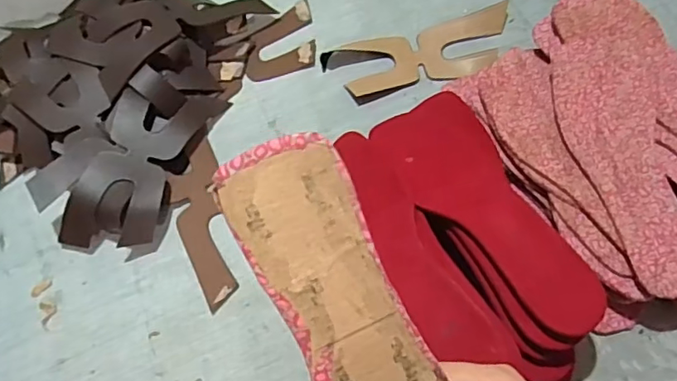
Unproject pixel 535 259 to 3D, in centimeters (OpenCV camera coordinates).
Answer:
(15.1, 5.2, 41.6)

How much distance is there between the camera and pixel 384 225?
45.2 centimetres

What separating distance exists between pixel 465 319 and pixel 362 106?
28.0cm

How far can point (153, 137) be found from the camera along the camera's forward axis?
0.563m

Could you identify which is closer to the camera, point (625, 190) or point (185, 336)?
point (625, 190)

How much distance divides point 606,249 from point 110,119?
0.475m

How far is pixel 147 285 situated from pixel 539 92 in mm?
411

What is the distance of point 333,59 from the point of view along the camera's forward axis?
62.2 cm

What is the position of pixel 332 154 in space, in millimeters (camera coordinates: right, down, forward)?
(-2, -17, 255)

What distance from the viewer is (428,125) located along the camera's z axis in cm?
50.4

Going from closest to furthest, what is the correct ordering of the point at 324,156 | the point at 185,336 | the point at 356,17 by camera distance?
the point at 324,156 < the point at 185,336 < the point at 356,17

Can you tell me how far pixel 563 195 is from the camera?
0.475 metres

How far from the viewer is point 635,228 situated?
44.2 cm

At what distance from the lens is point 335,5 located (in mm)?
655

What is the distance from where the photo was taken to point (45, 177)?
52.3cm

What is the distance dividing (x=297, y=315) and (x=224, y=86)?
41.2 cm

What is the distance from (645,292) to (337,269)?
30.4cm

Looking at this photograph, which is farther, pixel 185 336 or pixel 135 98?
pixel 135 98

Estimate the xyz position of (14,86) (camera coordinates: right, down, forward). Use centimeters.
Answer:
(-32.4, -10.6, 57.4)

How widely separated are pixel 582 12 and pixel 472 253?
261mm

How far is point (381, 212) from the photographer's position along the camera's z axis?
0.459m

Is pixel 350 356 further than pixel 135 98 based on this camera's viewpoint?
No

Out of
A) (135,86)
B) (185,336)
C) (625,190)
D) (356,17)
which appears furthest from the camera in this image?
(356,17)
